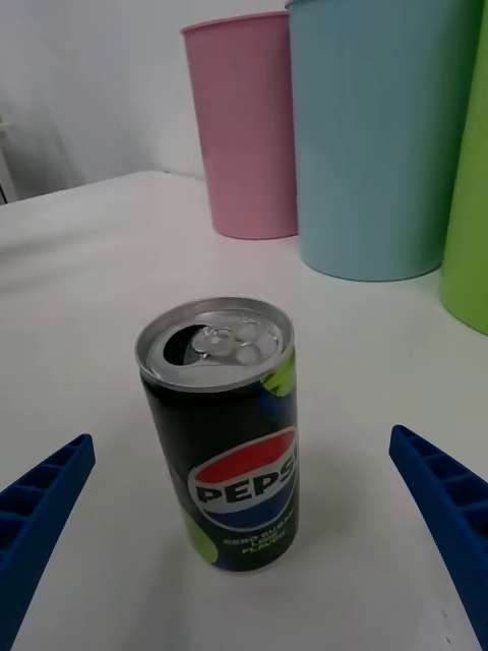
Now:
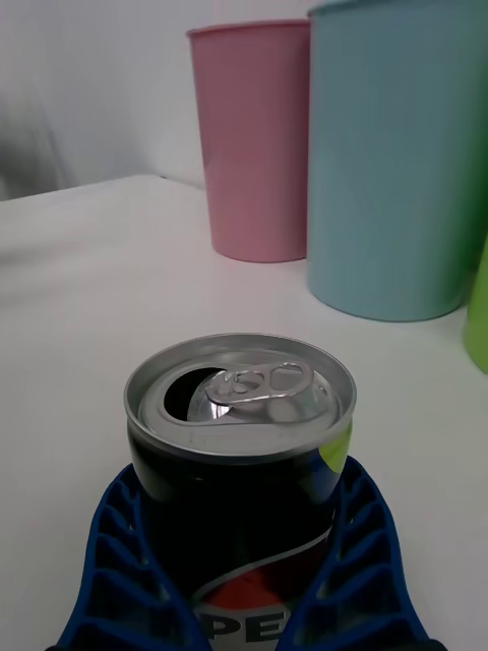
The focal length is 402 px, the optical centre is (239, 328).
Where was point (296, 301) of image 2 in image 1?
[289, 270]
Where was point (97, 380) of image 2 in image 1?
[111, 340]
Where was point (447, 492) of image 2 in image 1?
[414, 409]
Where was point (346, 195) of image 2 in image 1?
[327, 168]
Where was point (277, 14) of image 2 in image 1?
[265, 9]
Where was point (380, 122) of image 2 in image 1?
[352, 99]
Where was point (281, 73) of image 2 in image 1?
[267, 62]
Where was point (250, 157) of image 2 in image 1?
[243, 141]
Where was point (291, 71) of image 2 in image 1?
[276, 60]
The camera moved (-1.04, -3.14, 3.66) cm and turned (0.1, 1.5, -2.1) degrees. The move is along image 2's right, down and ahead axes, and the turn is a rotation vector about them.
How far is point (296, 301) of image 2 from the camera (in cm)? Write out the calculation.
Match in image 1: (289, 270)
Lens distortion: small
Without the rotation = (289, 270) rotated by (-0.1, -1.5, 2.1) degrees = (280, 273)
Disparity in y = 273 - 301 = -28 px
Pixels from centre = 273 - 328 = -55 px
Depth = (focal length · move down - pixels from centre · move ahead) / disparity = (402 · (-3.14) - (-55) · 3.66) / (-28) = (-1262.28 - (-201.3)) / (-28) = -1060.98 / (-28) = 37.9 cm
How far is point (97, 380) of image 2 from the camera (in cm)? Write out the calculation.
Match in image 1: (111, 340)
Lens distortion: small
Without the rotation = (111, 340) rotated by (-0.1, -1.5, 2.1) degrees = (99, 336)
Disparity in y = 336 - 380 = -44 px
Pixels from centre = 336 - 328 = 8 px
Depth = (focal length · move down - pixels from centre · move ahead) / disparity = (402 · (-3.14) - 8 · 3.66) / (-44) = (-1262.28 - 29.28) / (-44) = -1291.56 / (-44) = 29.4 cm
